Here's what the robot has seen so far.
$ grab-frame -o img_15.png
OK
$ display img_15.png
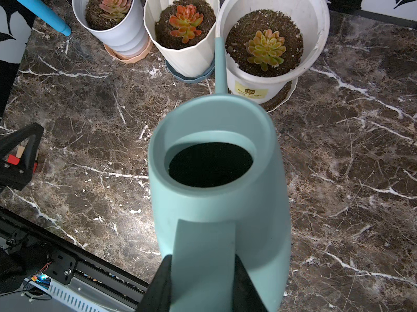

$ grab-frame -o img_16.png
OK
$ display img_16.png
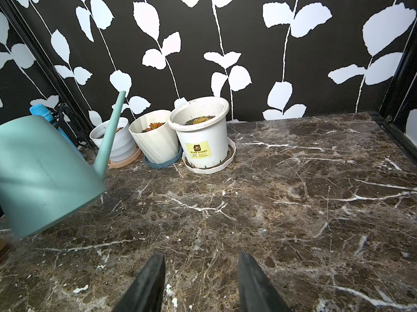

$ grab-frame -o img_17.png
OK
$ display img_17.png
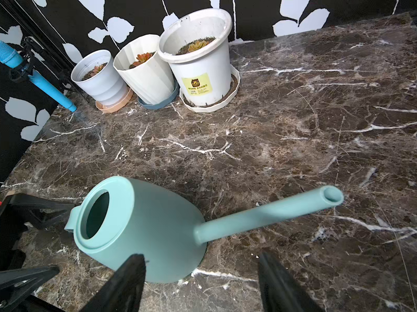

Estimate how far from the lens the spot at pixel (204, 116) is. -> Around 452 millimeters
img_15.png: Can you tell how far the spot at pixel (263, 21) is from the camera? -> Around 331 millimeters
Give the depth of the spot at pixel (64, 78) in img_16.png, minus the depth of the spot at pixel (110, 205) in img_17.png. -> 554 millimeters
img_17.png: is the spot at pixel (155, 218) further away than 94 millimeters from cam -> Yes
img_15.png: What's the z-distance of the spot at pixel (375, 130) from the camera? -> Around 396 millimeters
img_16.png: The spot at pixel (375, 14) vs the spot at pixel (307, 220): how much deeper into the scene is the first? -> Around 127 millimeters
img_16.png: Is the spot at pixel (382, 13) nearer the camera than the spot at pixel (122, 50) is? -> Yes
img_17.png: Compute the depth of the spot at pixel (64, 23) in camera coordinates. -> Around 618 millimeters
